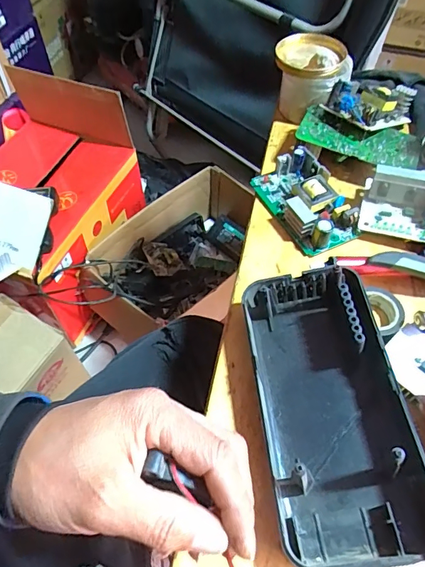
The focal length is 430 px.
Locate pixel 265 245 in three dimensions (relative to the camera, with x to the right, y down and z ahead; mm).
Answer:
(55, -39, 445)

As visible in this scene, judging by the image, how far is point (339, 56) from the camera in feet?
1.71

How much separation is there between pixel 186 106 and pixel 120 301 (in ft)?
1.74

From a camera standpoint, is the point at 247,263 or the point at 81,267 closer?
the point at 247,263

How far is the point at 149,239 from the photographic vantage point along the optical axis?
39.62 inches

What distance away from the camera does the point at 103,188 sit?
0.88 metres

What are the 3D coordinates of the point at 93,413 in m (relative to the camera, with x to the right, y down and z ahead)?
(-0.062, 0.067, 0.221)

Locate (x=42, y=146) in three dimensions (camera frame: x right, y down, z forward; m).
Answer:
(-0.392, -0.315, 0.983)

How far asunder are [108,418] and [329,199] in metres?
0.33

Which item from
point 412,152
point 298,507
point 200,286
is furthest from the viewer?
point 200,286

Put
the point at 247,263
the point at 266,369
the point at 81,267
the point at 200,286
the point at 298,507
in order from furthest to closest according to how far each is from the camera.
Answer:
the point at 200,286 > the point at 81,267 > the point at 247,263 > the point at 266,369 > the point at 298,507

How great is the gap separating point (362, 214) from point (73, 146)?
0.74 m

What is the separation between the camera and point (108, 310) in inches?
36.99

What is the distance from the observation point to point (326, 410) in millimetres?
333

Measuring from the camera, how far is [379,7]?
26.01 inches

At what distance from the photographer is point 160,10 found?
1021mm

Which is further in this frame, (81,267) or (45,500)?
(81,267)

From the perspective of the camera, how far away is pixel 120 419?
0.22 meters

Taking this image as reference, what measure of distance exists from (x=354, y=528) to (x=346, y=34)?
73.2 cm

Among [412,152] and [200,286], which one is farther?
[200,286]

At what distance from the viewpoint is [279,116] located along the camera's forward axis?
0.56 meters

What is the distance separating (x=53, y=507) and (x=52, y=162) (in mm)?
937

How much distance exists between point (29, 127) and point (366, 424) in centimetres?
95.2
